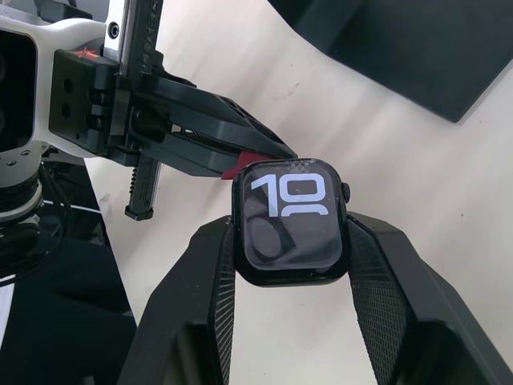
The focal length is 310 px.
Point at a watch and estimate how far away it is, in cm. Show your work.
Position in the image: (290, 221)
Endpoints: (287, 160), (293, 285)
Span in pixels = sqrt((293 - 287)^2 + (285 - 160)^2) = 125 px
True span ≈ 3.8 cm
Distance = focal length * true span / span in pixels = 310 * 3.8 / 125 = 9.4 cm
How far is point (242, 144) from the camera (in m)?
0.118
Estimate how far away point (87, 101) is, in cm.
12.3
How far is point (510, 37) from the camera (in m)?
0.150
